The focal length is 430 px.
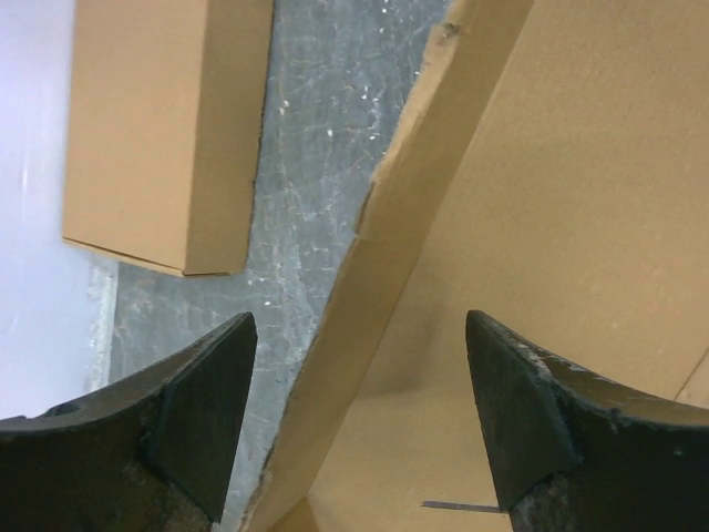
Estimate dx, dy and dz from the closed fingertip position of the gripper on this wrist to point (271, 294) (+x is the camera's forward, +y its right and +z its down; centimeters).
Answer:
(22.2, -7.4, 0.6)

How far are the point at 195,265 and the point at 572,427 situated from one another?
1.049ft

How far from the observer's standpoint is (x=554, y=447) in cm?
7.9

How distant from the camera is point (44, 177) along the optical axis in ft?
1.346

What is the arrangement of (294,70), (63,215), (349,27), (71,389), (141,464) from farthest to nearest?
(71,389)
(63,215)
(294,70)
(349,27)
(141,464)

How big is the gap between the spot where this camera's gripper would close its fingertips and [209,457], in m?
0.063

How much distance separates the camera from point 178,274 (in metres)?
0.339

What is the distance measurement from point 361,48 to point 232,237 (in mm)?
182

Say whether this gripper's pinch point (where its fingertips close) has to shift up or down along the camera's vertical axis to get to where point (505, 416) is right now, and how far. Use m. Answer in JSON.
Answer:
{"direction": "down", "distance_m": 0.018}

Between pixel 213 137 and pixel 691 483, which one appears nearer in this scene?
pixel 691 483

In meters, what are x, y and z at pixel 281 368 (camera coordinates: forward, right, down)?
(0.369, -0.068, 0.088)

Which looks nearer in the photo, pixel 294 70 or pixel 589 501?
pixel 589 501

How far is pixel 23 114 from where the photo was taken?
388mm

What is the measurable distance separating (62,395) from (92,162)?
0.881ft

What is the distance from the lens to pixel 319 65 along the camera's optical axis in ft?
1.107

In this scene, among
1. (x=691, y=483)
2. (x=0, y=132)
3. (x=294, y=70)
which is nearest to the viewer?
(x=691, y=483)

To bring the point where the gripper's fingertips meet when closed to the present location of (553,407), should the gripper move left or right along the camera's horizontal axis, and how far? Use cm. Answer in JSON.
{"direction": "right", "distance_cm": 3.8}

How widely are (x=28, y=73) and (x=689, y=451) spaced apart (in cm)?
51.4

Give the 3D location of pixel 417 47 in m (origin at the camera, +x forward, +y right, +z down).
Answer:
(0.296, 0.038, -0.150)

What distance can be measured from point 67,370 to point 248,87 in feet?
1.218

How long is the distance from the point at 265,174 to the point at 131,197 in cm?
11.4

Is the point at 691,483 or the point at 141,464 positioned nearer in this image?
the point at 691,483

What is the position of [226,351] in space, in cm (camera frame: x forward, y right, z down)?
(11.8, -3.7, 2.4)

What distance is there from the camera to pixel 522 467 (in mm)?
96

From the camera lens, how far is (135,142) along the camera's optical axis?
356 millimetres

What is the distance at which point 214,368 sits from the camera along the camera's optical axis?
10.8 centimetres

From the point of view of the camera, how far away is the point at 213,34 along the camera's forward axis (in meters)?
0.317
